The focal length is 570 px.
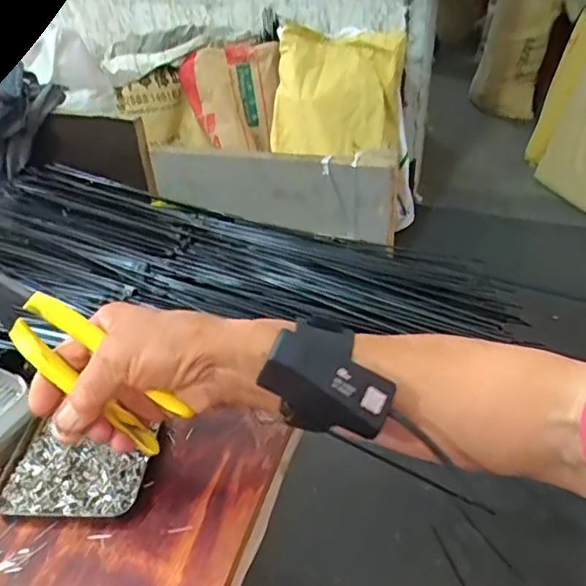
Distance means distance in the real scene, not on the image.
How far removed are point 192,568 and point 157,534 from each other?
33mm

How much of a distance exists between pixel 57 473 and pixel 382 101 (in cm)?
118.3

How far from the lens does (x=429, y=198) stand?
2128mm

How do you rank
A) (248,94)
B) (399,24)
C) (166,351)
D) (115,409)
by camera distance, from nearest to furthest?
(166,351) < (115,409) < (399,24) < (248,94)

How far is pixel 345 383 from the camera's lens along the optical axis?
11.32 inches

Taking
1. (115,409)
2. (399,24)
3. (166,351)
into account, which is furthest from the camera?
(399,24)

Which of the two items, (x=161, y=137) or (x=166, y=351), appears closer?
(x=166, y=351)

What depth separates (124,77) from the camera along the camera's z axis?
152.9 centimetres

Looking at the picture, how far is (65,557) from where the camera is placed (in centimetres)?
34.3

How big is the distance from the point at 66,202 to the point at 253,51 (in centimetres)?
107.2

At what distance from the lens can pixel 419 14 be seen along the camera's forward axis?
1308 millimetres

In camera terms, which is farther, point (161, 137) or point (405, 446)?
point (161, 137)

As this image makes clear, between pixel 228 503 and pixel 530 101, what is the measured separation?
1.596 metres

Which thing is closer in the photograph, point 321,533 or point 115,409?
point 115,409

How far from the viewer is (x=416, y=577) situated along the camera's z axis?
0.994 m

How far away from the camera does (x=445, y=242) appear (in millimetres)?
1784

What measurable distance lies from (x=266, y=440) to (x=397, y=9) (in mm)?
1237

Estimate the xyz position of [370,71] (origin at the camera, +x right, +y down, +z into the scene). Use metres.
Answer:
(0.180, -0.514, 1.310)

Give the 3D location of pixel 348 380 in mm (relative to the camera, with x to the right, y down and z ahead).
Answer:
(29, 45, 288)

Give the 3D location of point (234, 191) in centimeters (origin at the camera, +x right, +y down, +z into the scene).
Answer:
(-6.2, -10.6, 59.2)

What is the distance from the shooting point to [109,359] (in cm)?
31.0

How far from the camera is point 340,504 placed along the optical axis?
3.378 ft
